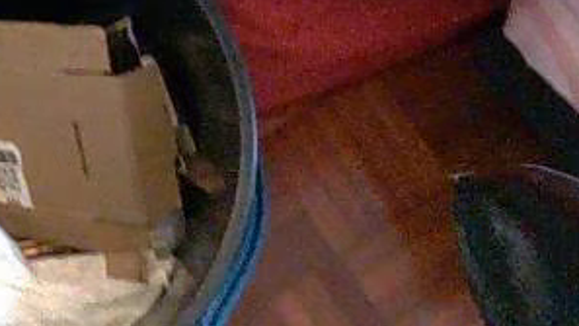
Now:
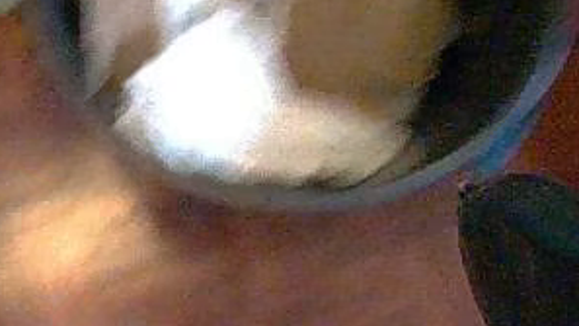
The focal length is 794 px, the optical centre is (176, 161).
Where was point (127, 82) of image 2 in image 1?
out of view
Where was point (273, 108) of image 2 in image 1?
[16, 286]
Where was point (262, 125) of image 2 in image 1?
[8, 306]
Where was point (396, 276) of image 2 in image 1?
out of view
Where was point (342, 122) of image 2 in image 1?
[94, 278]
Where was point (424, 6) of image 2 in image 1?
[147, 139]
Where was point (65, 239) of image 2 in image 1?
out of view
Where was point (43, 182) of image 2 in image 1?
out of view
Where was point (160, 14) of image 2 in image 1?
out of view
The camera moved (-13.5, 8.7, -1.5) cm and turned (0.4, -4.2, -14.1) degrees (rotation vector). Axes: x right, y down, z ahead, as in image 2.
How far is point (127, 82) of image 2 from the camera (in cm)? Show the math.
Match in image 1: out of view, so can't triangulate
Estimated depth ~ 48.3 cm
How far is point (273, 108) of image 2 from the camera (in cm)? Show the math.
Match in image 1: (16, 286)
Lens distortion: small
With the camera's turn undone = (16, 286) rotated by (-0.4, 4.2, 14.1) degrees = (49, 255)
Shift in x = 49 - 273 = -224 px
Pixels from centre = 49 - 176 = -127 px
Depth = (focal length * move right - pixels from centre * move ahead) / shift = (794 * (-13.5) - (-127) * (-1.5)) / (-224) = (-10719 - 190.5) / (-224) = -10909.5 / (-224) = 48.7 cm
